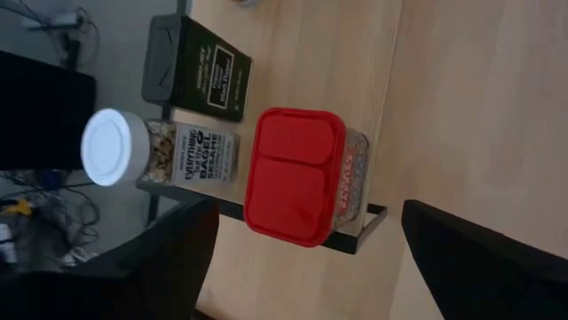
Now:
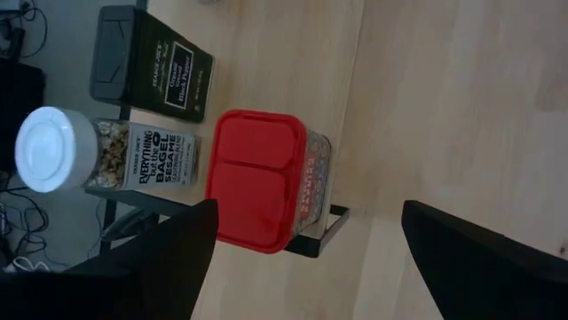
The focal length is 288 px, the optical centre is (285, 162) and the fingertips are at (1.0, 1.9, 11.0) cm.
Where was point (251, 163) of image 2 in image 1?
[291, 158]
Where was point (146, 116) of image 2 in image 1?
[190, 116]
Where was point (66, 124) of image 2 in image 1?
[123, 124]
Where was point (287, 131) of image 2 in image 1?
[326, 127]
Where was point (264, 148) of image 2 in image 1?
[304, 144]
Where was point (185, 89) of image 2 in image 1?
[225, 90]
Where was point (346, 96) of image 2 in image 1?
[384, 93]
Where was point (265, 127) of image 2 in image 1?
[305, 124]
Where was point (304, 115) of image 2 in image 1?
[341, 112]
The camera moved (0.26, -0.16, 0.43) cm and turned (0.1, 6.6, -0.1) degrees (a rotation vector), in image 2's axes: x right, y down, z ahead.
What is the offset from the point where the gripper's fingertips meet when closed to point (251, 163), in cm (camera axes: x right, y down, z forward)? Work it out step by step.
In image 1: (291, 158)
Lens distortion: small
Corrected for the turn = (291, 158) rotated by (-0.1, -6.6, 0.1) degrees = (258, 158)
Parallax in x = 258 - 251 = 7 px, too small to triangulate
Estimated depth ≈ 13.6 cm
Right of the camera = (x - centre x) · depth / focal length = (251 - 285) · 13.6 / 288 = -1.6 cm
Down from the camera = (y - centre y) · depth / focal length = (163 - 162) · 13.6 / 288 = 0.0 cm
Offset = (right, down, depth) - fingertips = (-1.6, 0.0, 13.6) - (1.0, 1.9, 11.0) = (-2.6, -1.9, 2.6) cm
Would the fingertips close on that exact spot? no
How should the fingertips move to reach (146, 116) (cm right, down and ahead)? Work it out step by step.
In image 1: (190, 116)
Lens distortion: small
Corrected for the turn = (190, 116) rotated by (-0.1, -6.6, 0.1) degrees = (152, 114)
Parallax in x = 152 - 146 = 6 px, too small to triangulate
Estimated depth ≈ 25.7 cm
Right of the camera = (x - centre x) · depth / focal length = (146 - 285) · 25.7 / 288 = -12.4 cm
Down from the camera = (y - centre y) · depth / focal length = (116 - 162) · 25.7 / 288 = -4.1 cm
Offset = (right, down, depth) - fingertips = (-12.4, -4.1, 25.7) - (1.0, 1.9, 11.0) = (-13.4, -6.0, 14.7) cm
Would the fingertips close on that exact spot? no
